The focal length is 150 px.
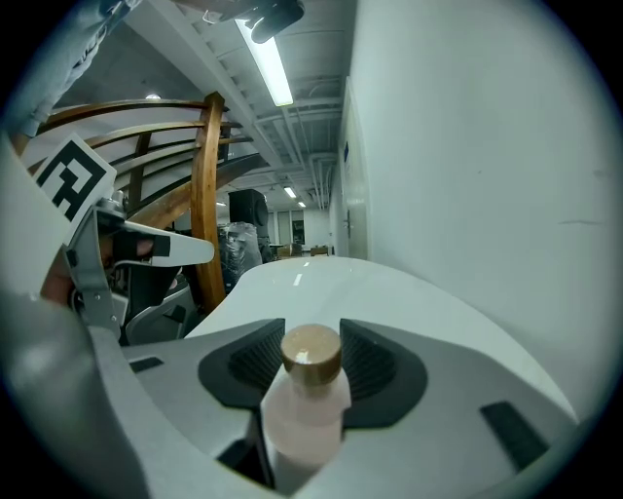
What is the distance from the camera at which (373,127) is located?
0.554m

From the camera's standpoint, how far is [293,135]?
1.587 metres

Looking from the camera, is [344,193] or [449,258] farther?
[344,193]

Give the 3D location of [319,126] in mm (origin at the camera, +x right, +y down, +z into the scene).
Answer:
(90, -1615, 1594)

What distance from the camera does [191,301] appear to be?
0.724m

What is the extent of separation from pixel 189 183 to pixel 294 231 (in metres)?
3.642

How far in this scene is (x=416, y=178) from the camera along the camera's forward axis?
1.121 ft

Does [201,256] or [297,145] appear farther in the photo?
[297,145]

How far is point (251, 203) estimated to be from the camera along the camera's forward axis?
2.053 metres

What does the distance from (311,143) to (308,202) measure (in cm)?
203.9

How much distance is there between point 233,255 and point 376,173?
1.370m

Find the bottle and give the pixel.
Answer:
[303,400]

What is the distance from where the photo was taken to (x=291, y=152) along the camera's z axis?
6.748ft

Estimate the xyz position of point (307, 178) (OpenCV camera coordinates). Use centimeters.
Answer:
(-13.1, -161.0, 315.1)

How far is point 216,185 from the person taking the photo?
1170 millimetres

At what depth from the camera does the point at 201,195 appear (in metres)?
0.866

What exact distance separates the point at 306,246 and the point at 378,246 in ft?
12.610

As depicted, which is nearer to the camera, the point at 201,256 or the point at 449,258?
the point at 201,256
